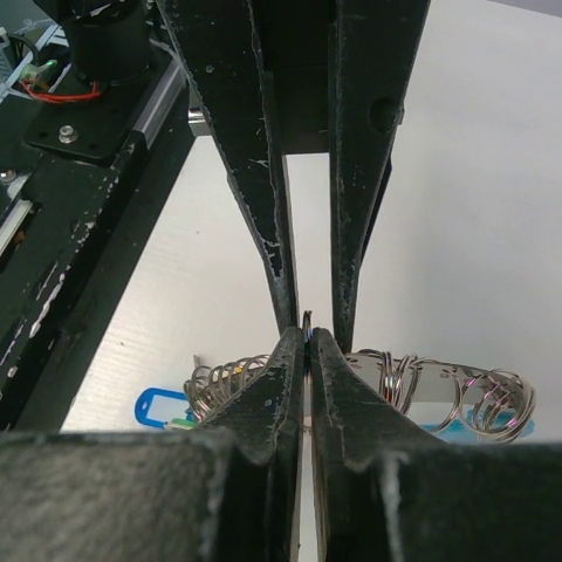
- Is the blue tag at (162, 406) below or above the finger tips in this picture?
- below
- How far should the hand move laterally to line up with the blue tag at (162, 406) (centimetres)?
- 8.9 cm to the left
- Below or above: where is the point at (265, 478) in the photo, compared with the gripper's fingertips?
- below
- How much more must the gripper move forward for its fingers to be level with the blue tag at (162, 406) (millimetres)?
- 52 mm
